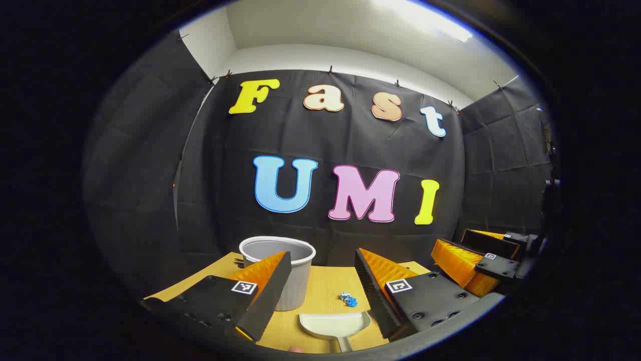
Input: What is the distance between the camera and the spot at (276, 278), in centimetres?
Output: 9 centimeters
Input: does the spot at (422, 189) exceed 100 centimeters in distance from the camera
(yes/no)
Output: No
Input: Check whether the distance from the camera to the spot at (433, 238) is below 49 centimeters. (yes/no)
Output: No
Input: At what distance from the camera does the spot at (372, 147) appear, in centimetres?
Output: 76 centimeters
